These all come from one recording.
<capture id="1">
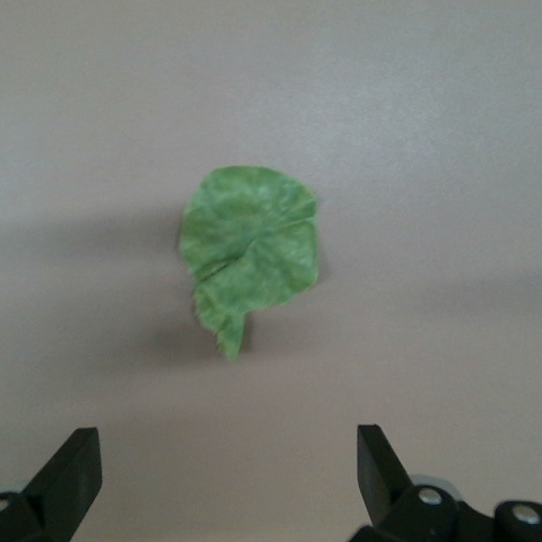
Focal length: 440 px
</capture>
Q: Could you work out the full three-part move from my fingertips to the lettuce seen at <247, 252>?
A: 0.4 centimetres to the right, 5.5 centimetres up and 17.8 centimetres forward, gripper frame.
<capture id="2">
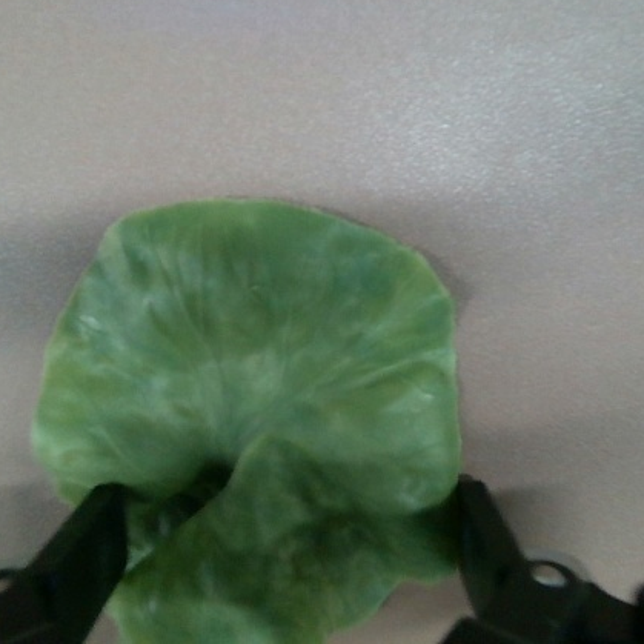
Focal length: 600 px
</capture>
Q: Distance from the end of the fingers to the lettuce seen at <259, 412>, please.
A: 4.1 centimetres in a straight line.
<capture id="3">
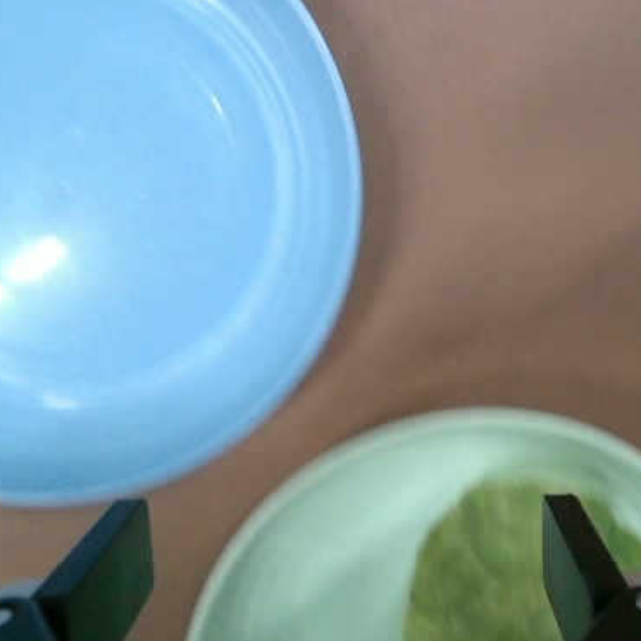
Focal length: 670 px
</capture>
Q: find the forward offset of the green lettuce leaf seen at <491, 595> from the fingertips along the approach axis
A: The green lettuce leaf seen at <491, 595>: 6.1 centimetres.
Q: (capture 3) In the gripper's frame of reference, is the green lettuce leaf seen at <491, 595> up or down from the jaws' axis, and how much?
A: Offset is 6.5 centimetres down.
